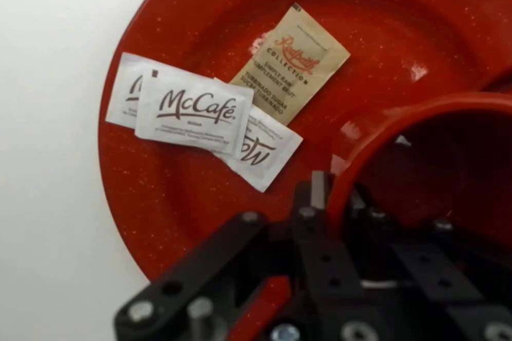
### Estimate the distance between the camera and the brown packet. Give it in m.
Approximately 0.217m

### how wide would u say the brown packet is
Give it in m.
Approximately 0.057m

